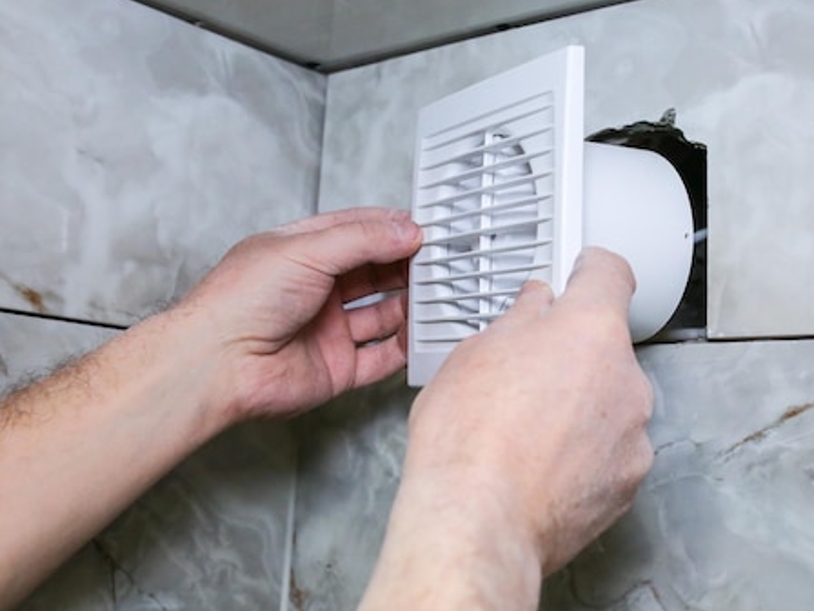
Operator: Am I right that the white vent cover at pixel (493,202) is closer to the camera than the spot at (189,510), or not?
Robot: Yes.
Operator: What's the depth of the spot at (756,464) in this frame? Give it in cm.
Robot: 87 cm or so.
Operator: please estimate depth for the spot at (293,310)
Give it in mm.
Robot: Somewhere near 918 mm.
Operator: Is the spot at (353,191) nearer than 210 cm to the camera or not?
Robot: Yes.
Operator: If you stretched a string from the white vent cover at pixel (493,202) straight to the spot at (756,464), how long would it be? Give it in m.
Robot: Roughly 0.19 m in a straight line.
